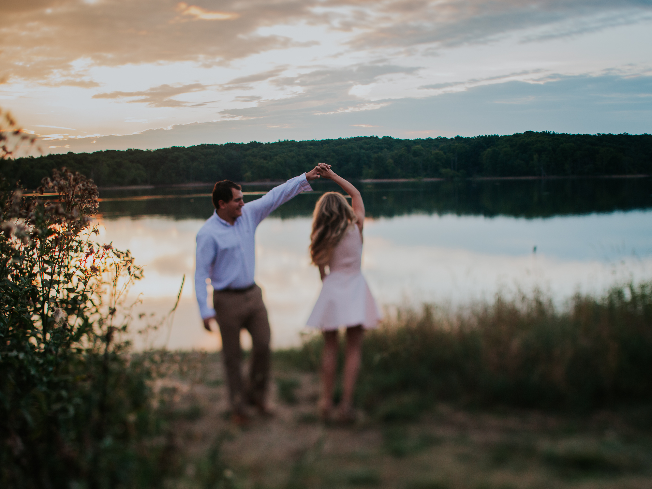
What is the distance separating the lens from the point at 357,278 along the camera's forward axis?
11.4 ft

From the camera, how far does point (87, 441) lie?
226 centimetres

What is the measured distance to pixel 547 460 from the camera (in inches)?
107

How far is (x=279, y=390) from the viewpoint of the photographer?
162 inches

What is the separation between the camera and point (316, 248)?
343 centimetres

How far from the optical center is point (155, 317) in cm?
1024

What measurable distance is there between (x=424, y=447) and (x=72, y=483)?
188 cm

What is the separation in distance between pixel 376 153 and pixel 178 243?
106 feet

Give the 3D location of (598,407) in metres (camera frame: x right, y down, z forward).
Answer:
(1.91, 1.15, 3.41)

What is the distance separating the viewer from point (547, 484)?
2.44 m

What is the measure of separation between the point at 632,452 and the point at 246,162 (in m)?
32.2

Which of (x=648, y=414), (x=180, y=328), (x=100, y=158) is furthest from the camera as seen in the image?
(x=100, y=158)

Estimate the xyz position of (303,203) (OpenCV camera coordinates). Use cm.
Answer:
(-237, -438, 5294)

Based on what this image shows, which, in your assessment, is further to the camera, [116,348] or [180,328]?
[180,328]

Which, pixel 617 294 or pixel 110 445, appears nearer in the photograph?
pixel 110 445

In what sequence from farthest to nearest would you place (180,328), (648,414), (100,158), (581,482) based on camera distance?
(100,158), (180,328), (648,414), (581,482)

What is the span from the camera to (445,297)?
7565mm

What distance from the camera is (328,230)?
3395 millimetres

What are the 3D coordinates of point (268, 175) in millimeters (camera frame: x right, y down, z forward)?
(-3881, -4665, 33381)

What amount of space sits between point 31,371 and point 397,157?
6819cm

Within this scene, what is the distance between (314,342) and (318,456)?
2.57m

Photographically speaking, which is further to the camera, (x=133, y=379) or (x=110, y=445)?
(x=133, y=379)

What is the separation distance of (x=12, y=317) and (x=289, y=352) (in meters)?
2.57
